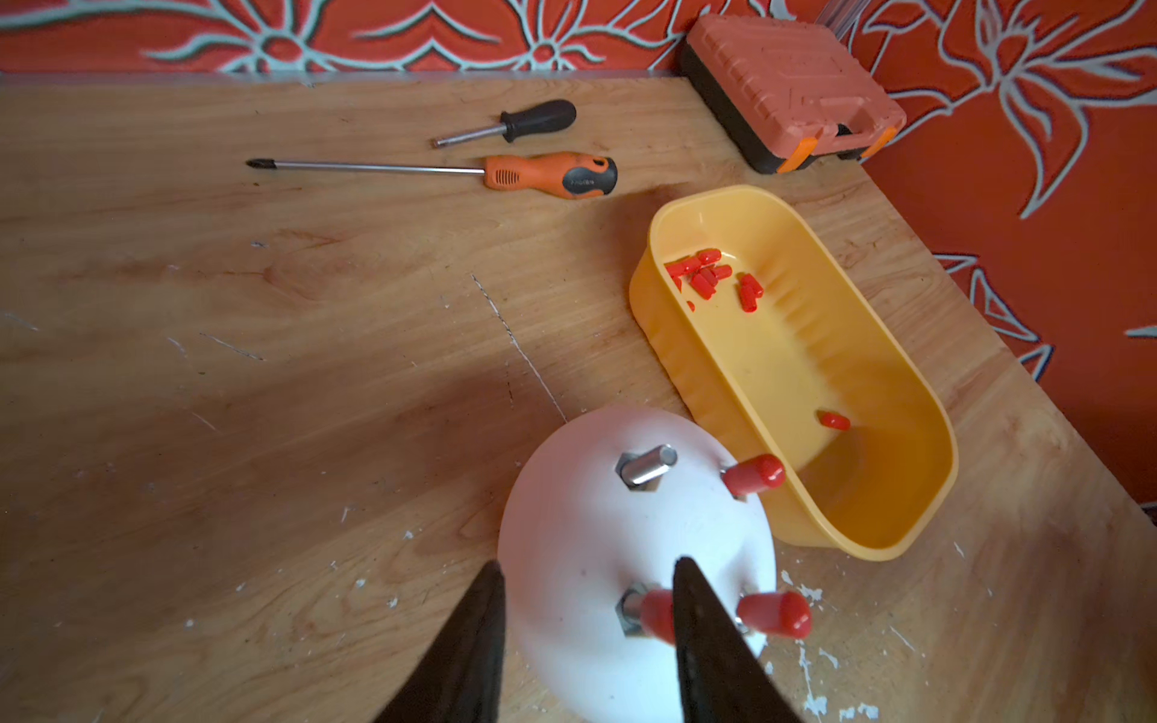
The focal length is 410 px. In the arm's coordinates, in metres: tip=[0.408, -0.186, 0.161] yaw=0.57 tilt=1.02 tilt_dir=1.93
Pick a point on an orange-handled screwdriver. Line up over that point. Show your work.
Orange-handled screwdriver: pixel (564, 174)
Where the gripper would land: (543, 583)
Offset right in the image ≈ 0.018 m
Offset up in the image ≈ 0.269 m
Image right, in the arm's axes = (cos(yaw), sin(yaw)) = (cos(0.57), sin(0.57)) = (0.842, 0.540)
Image up, in the arm's axes = (-sin(yaw), cos(yaw)) = (-0.540, 0.842)
Move = offset right × image right + offset up × image up = 0.018 × (0.842, 0.540) + 0.269 × (-0.540, 0.842) = (-0.130, 0.236) m
Target = tip + move = (0.408, -0.186) + (-0.130, 0.236) = (0.278, 0.050) m
Length of the move = √((-0.130)² + 0.236²) = 0.269 m
Lined up before the move (within 0.02 m)? 0.269 ≥ 0.02, so no
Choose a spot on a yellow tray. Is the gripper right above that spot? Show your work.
Yellow tray: pixel (801, 357)
Where the gripper would land: (543, 583)
Offset right in the image ≈ 0.244 m
Offset up in the image ≈ 0.166 m
Image right, in the arm's axes = (cos(yaw), sin(yaw)) = (cos(0.57), sin(0.57)) = (0.842, 0.540)
Image up, in the arm's axes = (-sin(yaw), cos(yaw)) = (-0.540, 0.842)
Move = offset right × image right + offset up × image up = 0.244 × (0.842, 0.540) + 0.166 × (-0.540, 0.842) = (0.116, 0.272) m
Target = tip + move = (0.408, -0.186) + (0.116, 0.272) = (0.524, 0.086) m
Length of the move = √(0.116² + 0.272²) = 0.296 m
Lined up (within 0.02 m)? 0.296 ≥ 0.02, so no
